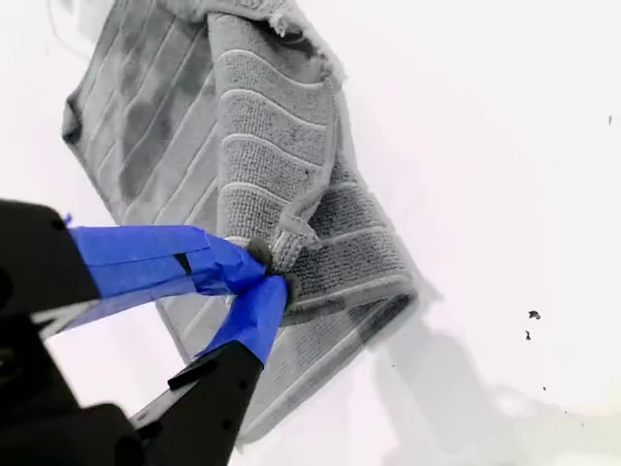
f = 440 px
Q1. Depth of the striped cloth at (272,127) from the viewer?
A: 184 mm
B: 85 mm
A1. A

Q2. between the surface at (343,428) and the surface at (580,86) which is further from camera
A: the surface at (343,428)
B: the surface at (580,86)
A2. A

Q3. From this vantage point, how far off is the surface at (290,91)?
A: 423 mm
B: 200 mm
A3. B

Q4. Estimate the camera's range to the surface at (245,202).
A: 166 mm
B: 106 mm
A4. A

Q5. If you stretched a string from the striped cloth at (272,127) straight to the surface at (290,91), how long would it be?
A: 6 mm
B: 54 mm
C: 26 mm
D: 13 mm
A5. C

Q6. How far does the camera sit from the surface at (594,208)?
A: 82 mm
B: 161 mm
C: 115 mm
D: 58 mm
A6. B

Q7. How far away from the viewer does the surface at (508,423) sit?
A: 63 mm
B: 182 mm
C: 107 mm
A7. B

